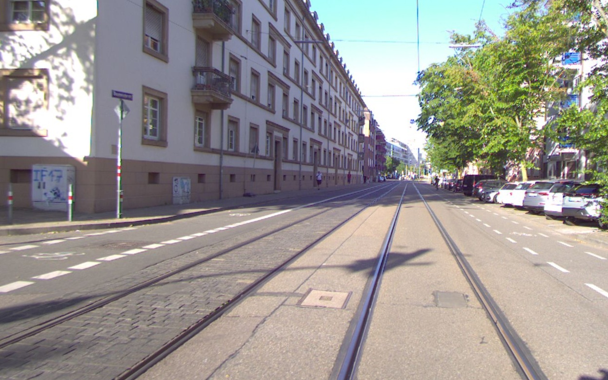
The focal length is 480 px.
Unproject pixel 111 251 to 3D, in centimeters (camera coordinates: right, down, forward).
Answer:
(-341, 107, 897)

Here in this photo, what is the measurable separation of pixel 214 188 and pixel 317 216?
9.12m

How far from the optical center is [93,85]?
50.4ft

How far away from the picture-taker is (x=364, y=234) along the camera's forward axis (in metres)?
12.0

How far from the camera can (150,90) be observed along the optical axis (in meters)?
18.4

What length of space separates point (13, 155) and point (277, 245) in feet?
34.8

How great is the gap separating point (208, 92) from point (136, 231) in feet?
35.2

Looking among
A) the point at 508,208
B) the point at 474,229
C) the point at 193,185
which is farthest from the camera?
the point at 508,208

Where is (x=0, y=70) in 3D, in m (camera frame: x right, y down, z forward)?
(-9.49, -3.63, 16.07)

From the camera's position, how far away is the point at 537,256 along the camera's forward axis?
9097 millimetres

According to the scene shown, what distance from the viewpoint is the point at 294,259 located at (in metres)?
8.34

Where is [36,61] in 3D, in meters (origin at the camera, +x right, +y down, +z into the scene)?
(-8.23, -3.85, 15.75)

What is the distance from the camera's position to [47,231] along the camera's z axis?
11.9m

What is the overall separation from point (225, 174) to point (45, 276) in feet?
61.9

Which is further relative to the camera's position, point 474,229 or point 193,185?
point 193,185

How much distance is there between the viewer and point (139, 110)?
1771 centimetres

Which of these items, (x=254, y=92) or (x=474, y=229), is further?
(x=254, y=92)

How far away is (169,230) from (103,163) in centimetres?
495

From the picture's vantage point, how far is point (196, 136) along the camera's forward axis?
22882mm

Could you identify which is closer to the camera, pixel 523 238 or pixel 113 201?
pixel 523 238

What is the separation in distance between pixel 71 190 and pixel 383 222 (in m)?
8.76

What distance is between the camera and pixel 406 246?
1017 cm

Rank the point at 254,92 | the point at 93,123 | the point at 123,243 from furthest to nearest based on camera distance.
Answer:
the point at 254,92 → the point at 93,123 → the point at 123,243
